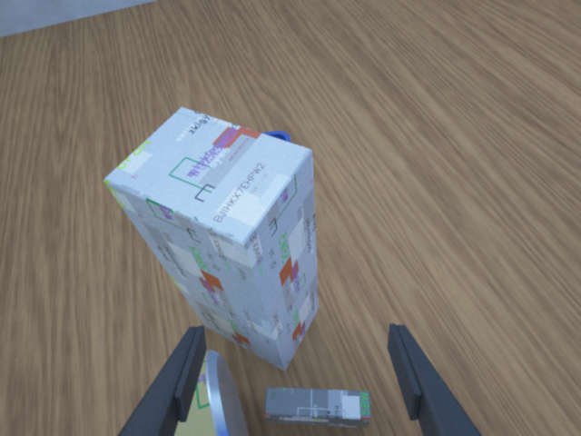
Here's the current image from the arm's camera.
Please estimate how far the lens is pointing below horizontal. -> 53°
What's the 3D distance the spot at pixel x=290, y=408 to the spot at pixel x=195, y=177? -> 16.0 cm
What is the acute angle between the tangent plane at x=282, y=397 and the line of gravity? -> 90°
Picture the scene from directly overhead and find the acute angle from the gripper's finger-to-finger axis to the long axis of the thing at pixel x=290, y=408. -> 3°
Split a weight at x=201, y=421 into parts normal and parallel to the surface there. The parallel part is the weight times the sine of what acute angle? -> 7°
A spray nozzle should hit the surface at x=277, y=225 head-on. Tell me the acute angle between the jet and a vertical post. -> 90°
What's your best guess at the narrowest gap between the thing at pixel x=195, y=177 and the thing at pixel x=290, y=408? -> 1.8 cm
